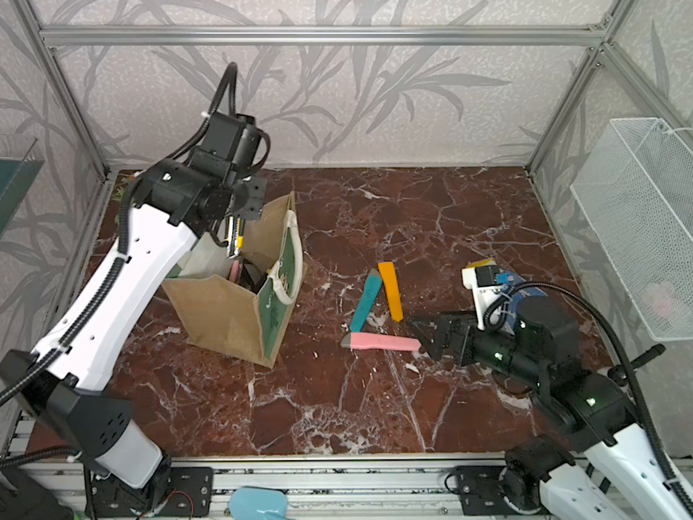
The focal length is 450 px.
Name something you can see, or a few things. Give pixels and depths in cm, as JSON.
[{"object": "pink utility knife lying crosswise", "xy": [352, 339], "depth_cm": 90.7}]
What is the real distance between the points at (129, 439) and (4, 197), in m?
0.399
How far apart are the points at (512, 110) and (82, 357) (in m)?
1.106
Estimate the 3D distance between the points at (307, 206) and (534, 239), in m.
0.556
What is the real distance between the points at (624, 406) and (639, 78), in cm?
66.2
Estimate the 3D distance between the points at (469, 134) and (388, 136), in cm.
21.6
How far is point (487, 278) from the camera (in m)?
0.657
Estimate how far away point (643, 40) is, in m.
0.886
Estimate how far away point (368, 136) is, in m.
1.209
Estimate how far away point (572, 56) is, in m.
1.027
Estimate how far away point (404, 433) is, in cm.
81.1
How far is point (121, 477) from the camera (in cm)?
60.7
